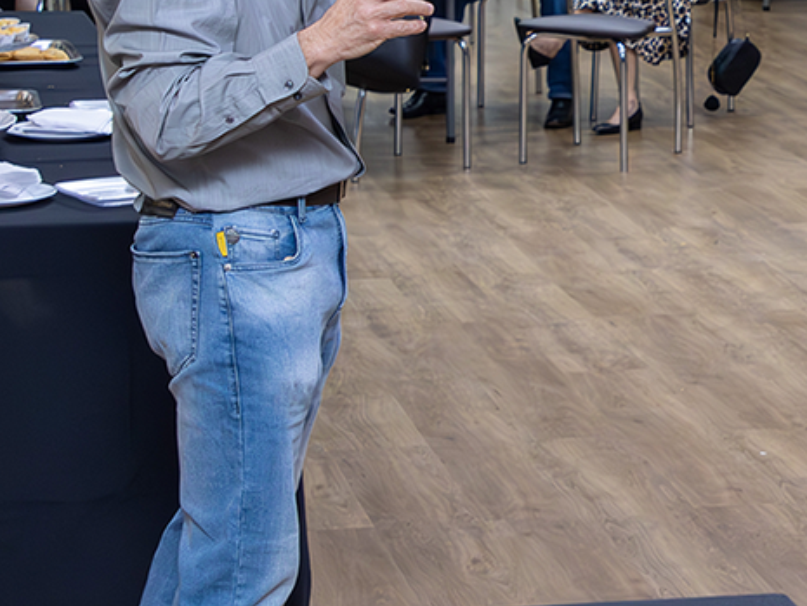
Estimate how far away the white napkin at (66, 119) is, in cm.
370.1
